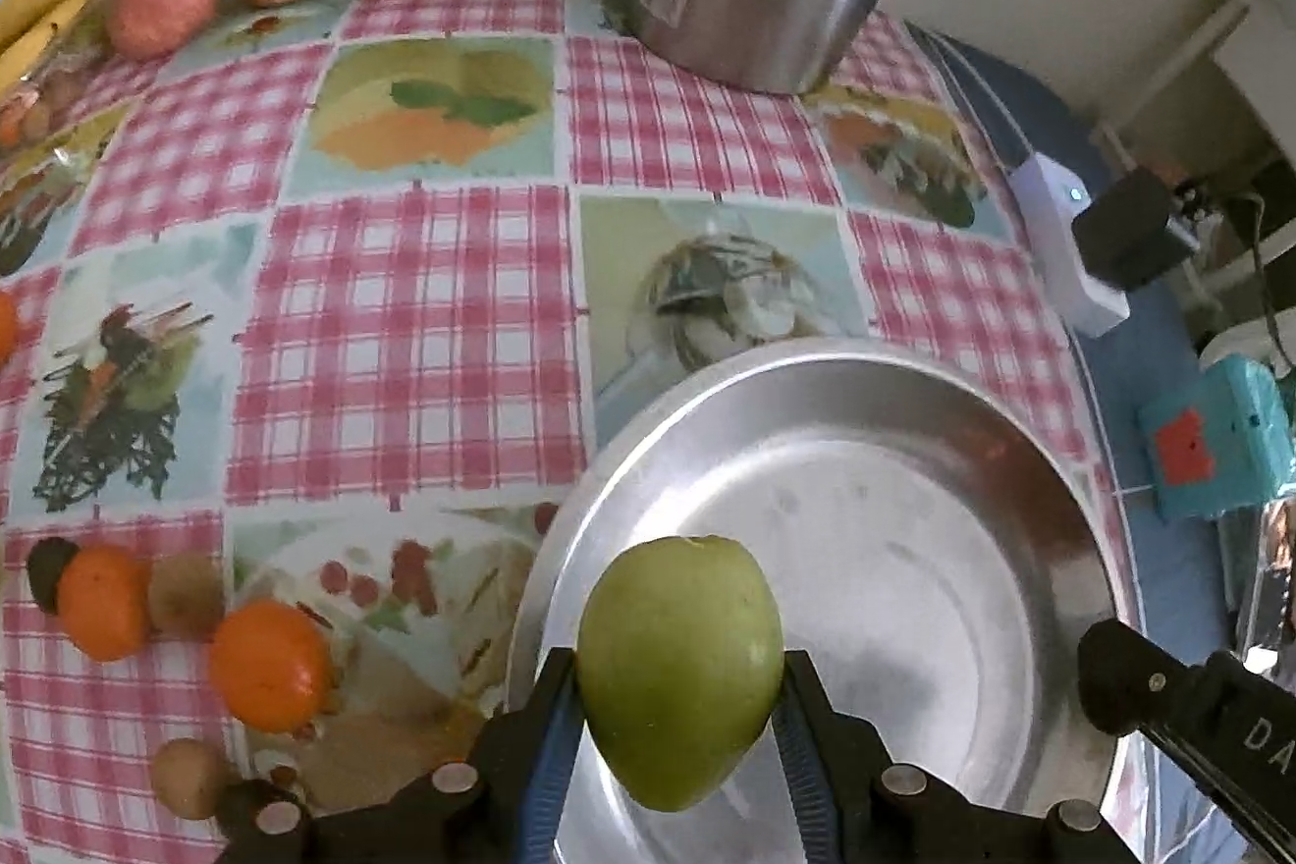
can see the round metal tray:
yes
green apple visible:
yes
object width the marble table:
not in view
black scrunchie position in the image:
no black scrunchie in view
